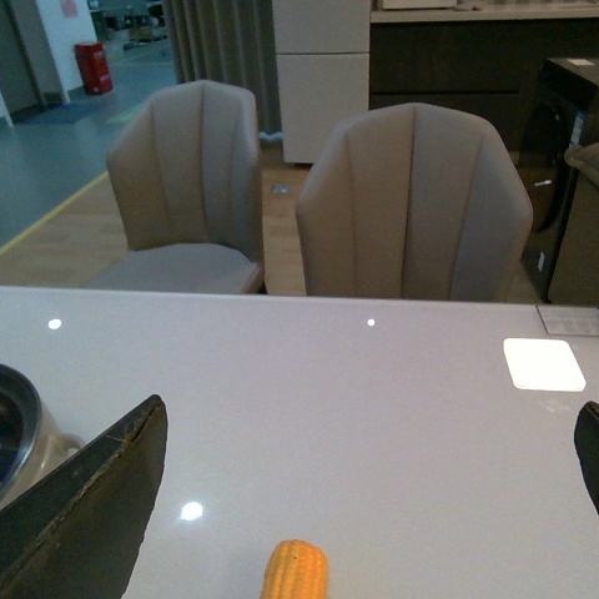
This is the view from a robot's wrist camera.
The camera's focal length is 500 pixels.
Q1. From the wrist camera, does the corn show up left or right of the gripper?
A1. left

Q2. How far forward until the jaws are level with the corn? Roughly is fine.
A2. 14 cm

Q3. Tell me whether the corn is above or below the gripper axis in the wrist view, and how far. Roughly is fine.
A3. 28 cm down

